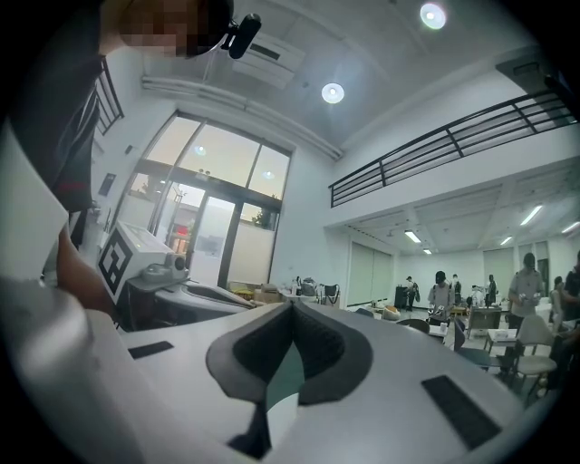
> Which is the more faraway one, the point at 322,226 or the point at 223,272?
point at 322,226
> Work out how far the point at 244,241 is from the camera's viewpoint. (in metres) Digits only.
3.28
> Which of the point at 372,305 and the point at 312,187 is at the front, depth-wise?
point at 312,187
